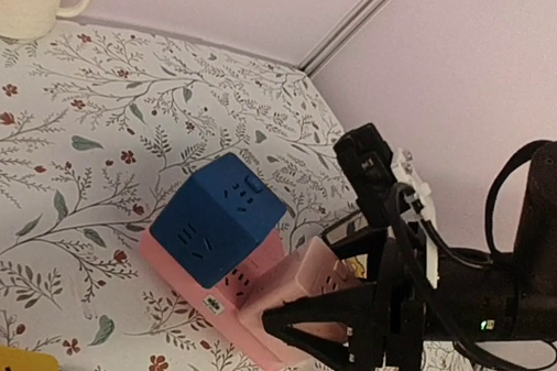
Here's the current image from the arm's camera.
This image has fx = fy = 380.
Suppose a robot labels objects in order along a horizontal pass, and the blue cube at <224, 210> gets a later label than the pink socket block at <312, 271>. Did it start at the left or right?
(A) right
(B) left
A
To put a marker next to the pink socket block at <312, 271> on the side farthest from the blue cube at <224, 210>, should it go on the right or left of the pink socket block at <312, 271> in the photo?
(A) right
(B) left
A
